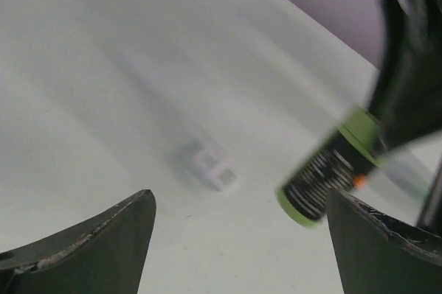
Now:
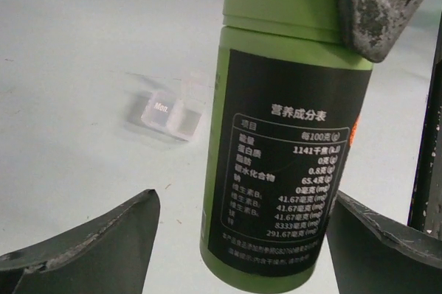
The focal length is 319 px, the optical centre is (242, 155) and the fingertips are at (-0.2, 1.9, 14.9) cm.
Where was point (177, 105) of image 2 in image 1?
[222, 164]
